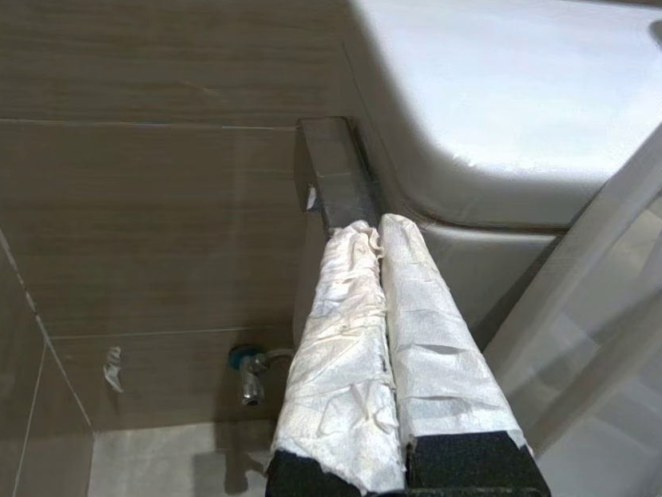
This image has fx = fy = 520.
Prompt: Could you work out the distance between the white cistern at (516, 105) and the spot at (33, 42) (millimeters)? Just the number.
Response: 339

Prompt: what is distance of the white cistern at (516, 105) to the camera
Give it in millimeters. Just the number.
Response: 217

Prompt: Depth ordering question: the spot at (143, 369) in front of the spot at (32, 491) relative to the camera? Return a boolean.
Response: false

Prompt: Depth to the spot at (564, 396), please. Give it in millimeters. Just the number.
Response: 184

